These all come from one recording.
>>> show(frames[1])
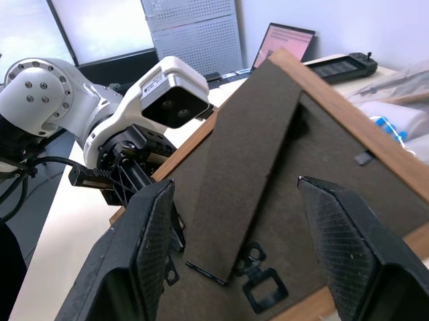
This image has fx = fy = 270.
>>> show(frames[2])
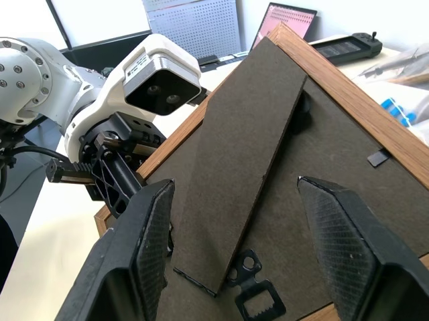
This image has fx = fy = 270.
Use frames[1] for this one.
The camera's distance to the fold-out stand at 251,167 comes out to 14.2 cm.
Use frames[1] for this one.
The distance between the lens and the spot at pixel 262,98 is 15.0 cm.
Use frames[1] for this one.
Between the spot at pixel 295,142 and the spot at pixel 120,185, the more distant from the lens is the spot at pixel 120,185.
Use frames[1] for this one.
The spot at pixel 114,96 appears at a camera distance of 25.8 cm.
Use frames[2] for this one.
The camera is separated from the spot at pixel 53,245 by 37.1 cm.
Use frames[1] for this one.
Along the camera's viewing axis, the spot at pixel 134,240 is 6.5 cm out.
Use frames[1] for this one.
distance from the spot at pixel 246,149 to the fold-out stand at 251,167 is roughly 1.1 cm
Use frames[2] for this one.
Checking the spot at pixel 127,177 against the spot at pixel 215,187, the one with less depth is the spot at pixel 215,187.
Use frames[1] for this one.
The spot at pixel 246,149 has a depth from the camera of 14.7 cm.
